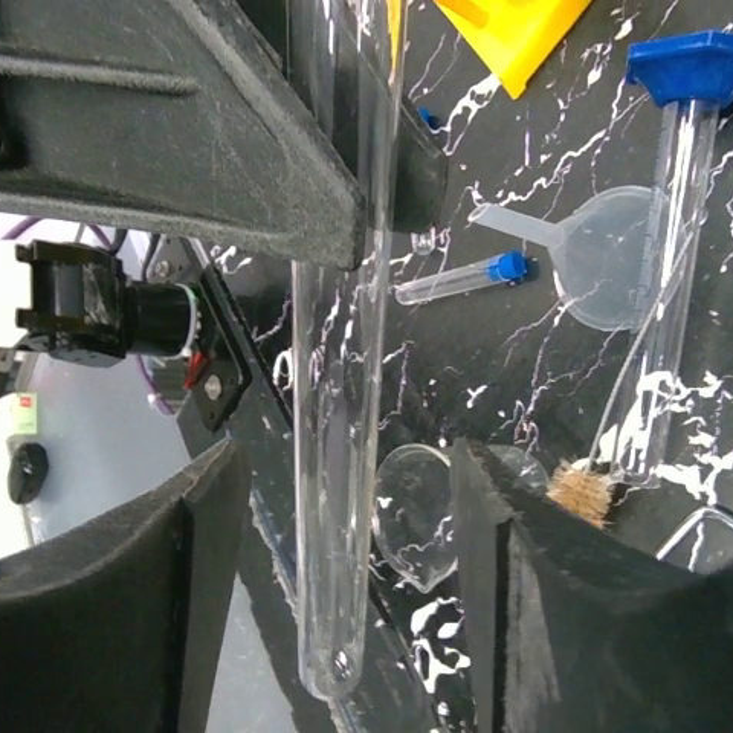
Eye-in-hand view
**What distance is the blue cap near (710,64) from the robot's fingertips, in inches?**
about 7.6 inches

